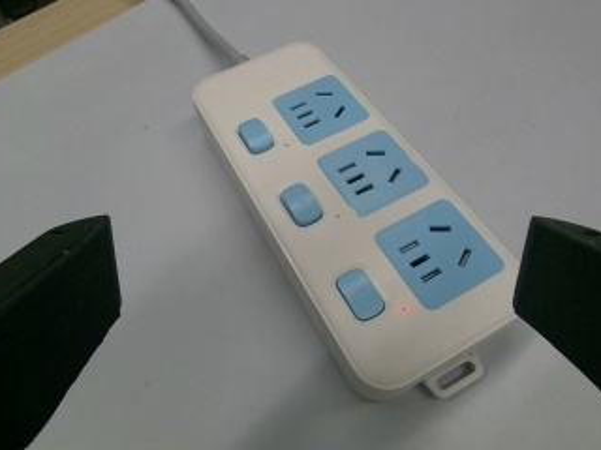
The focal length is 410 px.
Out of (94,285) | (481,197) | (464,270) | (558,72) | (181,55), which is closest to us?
(94,285)

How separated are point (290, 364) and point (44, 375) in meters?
0.105

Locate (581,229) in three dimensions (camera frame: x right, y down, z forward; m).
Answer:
(0.057, 0.001, 0.083)

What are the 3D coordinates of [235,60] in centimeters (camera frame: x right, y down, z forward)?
(-3.6, -9.0, 22.2)

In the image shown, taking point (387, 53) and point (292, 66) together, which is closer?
point (292, 66)

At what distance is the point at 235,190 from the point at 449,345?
0.121 m

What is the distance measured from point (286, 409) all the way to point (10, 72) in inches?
11.50

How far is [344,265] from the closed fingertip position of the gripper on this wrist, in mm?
40

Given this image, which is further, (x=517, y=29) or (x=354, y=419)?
(x=517, y=29)

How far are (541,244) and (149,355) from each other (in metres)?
0.145

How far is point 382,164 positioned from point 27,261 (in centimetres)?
13.3

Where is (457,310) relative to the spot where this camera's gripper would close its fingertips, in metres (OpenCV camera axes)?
(0.046, 0.027, 0.027)

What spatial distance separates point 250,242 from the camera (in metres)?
0.188

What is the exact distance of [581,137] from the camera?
0.677ft

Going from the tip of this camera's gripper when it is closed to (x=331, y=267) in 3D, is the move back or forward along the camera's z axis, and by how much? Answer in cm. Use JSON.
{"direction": "forward", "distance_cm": 3.7}

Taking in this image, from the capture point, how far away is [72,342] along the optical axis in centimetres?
7.4

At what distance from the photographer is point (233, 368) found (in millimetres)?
160

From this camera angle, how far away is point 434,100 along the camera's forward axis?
0.734ft

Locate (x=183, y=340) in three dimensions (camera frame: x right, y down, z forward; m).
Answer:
(-0.049, 0.048, 0.167)

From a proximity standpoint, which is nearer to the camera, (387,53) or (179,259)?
(179,259)

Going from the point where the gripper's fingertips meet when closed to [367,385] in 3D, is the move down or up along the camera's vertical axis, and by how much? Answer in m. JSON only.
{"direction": "down", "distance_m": 0.049}

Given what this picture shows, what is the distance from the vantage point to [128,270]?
0.602 ft

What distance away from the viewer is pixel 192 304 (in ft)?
0.571

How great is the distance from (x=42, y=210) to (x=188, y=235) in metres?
0.080

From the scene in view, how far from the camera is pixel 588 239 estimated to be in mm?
80

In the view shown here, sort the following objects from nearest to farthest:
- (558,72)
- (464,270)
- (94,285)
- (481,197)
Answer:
1. (94,285)
2. (464,270)
3. (481,197)
4. (558,72)

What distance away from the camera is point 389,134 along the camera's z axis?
0.179 m
